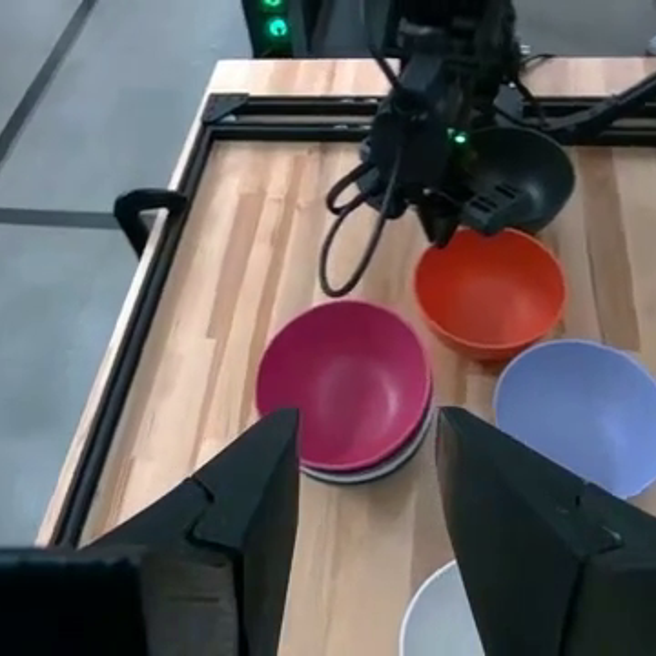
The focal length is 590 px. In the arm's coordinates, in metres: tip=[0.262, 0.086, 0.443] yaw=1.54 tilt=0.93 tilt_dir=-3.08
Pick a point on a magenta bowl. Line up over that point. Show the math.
Magenta bowl: at (343, 370)
Spot straight below the gripper: (409, 652)
Error right in the image ≈ -0.042 m
Error up in the image ≈ 0.230 m
Image right, in the arm's axes = (cos(yaw), sin(yaw)) = (cos(1.54), sin(1.54)) = (0.031, 1.000)
Image up, in the arm's axes = (-sin(yaw), cos(yaw)) = (-1.000, 0.031)
Move = error right × image right + error up × image up = -0.042 × (0.031, 1.000) + 0.230 × (-1.000, 0.031) = (-0.231, -0.035) m
Goal = tip + move = (0.262, 0.086) + (-0.231, -0.035) = (0.031, 0.051) m
Distance to move = √((-0.231)² + (-0.035)²) = 0.234 m
Lined up before the move (within 0.02 m)? 0.234 ≥ 0.02, so no
